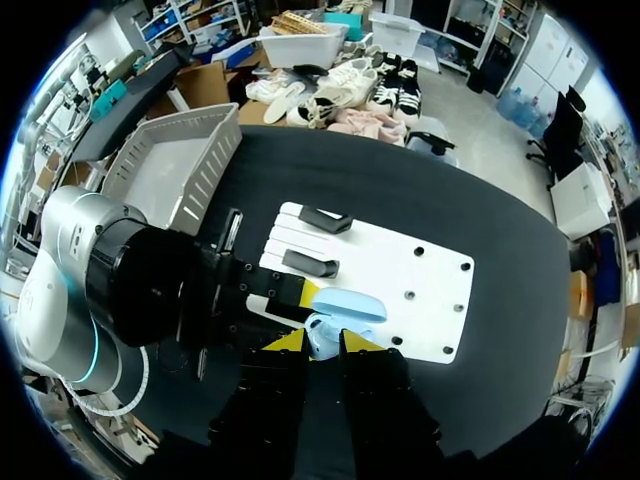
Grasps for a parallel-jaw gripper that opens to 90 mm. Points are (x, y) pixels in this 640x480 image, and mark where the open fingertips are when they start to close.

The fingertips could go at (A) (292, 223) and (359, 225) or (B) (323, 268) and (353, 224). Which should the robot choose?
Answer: A

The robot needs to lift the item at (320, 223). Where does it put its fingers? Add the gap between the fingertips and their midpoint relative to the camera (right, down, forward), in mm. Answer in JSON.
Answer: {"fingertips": [[320, 239], [330, 210]], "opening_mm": 42, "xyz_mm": [2, -35, 276]}

